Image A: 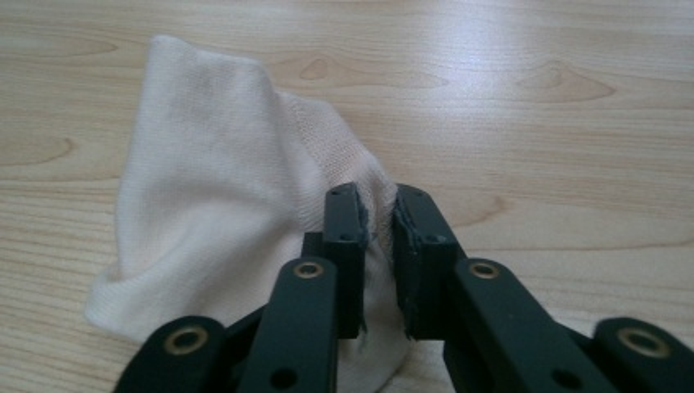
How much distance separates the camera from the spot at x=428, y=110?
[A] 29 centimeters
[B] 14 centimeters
[B] 14 centimeters
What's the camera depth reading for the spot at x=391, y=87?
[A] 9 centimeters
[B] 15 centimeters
[B] 15 centimeters
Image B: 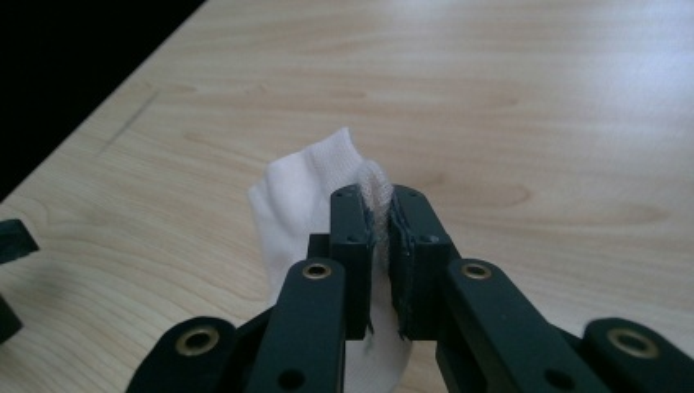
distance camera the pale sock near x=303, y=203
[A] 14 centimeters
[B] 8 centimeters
[A] 14 centimeters
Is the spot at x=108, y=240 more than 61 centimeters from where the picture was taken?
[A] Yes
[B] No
[B] No
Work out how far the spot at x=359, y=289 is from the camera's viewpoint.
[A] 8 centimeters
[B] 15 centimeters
[A] 8 centimeters
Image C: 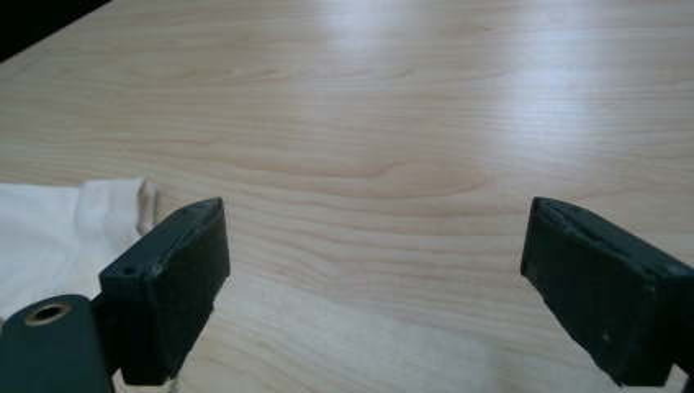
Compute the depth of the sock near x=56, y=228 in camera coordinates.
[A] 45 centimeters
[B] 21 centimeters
[B] 21 centimeters
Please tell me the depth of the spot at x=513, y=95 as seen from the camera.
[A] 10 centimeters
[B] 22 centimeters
[B] 22 centimeters
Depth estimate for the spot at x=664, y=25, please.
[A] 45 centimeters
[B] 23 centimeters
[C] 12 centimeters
[B] 23 centimeters
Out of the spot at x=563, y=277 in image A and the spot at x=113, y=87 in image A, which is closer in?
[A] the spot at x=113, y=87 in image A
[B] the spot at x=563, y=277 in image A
[B] the spot at x=563, y=277 in image A
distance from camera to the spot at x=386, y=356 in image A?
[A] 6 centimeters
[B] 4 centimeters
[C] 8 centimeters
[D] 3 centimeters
[C] 8 centimeters
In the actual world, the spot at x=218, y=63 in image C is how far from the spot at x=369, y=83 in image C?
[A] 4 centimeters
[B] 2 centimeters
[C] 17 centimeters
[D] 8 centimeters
[C] 17 centimeters
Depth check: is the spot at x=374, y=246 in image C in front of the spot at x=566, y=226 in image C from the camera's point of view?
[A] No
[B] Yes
[A] No
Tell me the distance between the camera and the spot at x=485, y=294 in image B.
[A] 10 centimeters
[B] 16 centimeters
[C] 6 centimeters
[C] 6 centimeters
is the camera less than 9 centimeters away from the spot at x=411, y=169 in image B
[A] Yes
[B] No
[B] No
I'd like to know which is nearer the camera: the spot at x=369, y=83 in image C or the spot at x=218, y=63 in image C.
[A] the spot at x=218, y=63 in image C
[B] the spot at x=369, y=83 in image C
[B] the spot at x=369, y=83 in image C
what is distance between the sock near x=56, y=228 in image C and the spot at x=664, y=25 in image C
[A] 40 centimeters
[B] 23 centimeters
[A] 40 centimeters
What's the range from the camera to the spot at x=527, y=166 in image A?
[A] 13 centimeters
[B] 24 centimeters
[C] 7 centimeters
[A] 13 centimeters
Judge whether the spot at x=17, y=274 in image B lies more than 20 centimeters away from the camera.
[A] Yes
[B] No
[A] Yes
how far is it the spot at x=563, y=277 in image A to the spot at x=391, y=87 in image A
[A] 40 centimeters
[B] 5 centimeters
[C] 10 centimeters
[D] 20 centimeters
[C] 10 centimeters
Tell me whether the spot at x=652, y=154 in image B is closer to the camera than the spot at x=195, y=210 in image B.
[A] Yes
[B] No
[A] Yes
